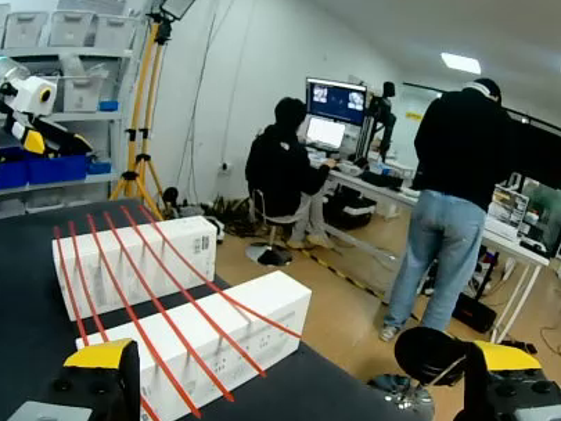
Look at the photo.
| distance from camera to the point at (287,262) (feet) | 7 |
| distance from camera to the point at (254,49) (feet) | 9 |
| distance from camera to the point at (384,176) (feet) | 6 |
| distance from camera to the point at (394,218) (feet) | 13 |
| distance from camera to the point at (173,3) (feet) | 5 |
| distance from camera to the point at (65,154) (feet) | 5 |
